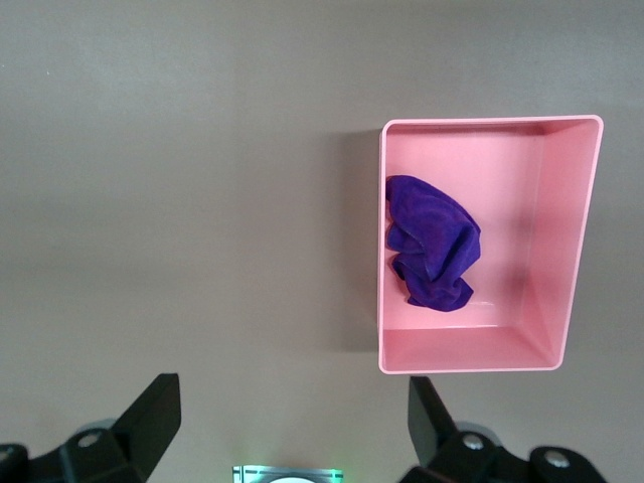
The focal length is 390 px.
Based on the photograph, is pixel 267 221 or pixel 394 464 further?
pixel 394 464

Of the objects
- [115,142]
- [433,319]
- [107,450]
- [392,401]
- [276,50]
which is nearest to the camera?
[107,450]

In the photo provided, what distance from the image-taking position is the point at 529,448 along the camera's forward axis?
26.51 inches

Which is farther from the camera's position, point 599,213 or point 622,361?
point 622,361

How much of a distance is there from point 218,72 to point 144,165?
163 millimetres

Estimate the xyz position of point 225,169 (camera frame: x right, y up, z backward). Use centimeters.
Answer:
(-13.6, 10.1, -53.6)

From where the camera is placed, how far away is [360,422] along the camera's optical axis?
661mm

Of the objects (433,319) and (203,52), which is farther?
(433,319)

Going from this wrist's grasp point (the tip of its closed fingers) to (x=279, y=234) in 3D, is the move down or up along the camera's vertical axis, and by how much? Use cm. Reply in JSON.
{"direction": "up", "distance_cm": 7.2}

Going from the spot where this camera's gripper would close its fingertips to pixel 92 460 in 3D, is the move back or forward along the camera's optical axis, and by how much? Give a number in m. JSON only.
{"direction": "back", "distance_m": 0.066}

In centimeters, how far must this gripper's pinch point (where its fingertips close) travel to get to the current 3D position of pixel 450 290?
39.1

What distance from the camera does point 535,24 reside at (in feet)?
1.581

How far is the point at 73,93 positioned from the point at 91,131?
51 mm

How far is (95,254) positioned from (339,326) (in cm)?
38.3

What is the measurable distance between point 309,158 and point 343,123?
65 millimetres

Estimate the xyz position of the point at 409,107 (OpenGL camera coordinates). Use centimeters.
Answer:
(11.2, 17.9, -51.2)

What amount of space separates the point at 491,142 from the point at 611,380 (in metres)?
0.450

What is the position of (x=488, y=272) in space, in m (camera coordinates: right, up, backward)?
(0.244, -0.043, -0.578)

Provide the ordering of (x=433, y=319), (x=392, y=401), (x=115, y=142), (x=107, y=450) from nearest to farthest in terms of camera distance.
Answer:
(x=107, y=450)
(x=115, y=142)
(x=433, y=319)
(x=392, y=401)

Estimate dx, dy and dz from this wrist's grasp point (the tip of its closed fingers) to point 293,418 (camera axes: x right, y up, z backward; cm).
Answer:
(-4.2, -23.8, -49.6)

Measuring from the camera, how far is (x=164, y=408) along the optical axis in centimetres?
13.6

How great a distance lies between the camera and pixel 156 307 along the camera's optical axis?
1.967 feet

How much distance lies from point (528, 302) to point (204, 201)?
0.497 metres

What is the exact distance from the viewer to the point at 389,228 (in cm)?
56.2

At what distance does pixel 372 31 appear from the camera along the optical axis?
19.13 inches

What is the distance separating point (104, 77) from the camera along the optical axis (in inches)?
19.82

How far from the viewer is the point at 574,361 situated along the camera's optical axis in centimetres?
62.2
